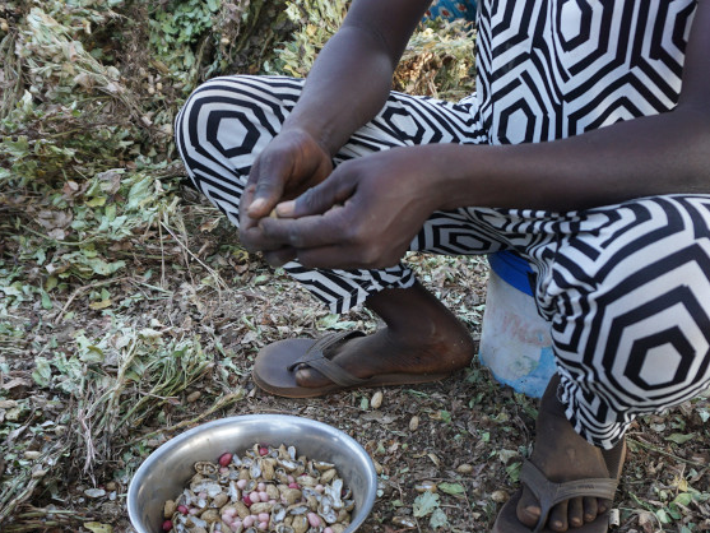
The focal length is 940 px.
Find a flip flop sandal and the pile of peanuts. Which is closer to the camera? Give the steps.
Flip flop sandal: pixel (318, 358), depth ≈ 138.9 cm
Pile of peanuts: pixel (256, 508), depth ≈ 110.8 cm
Compare the depths: 110.8 < 138.9
Answer: pile of peanuts
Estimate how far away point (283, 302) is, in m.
1.639
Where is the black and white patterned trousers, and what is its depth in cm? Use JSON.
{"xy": [589, 265], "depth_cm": 96.0}
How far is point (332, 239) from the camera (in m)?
0.919
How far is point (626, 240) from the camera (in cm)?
94.1
